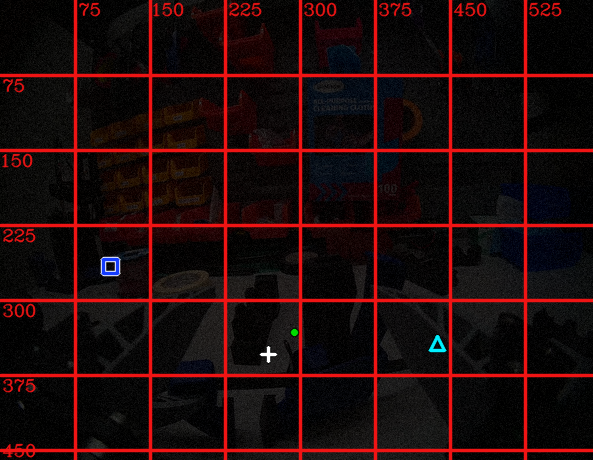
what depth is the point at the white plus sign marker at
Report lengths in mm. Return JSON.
{"estimate_mm": 265}
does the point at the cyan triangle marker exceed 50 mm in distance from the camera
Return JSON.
{"estimate": true}
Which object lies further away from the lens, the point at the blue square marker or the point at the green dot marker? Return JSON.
{"estimate": "point at the blue square marker"}
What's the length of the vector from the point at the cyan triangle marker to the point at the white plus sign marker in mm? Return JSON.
{"estimate_mm": 248}
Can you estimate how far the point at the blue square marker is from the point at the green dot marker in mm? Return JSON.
{"estimate_mm": 552}
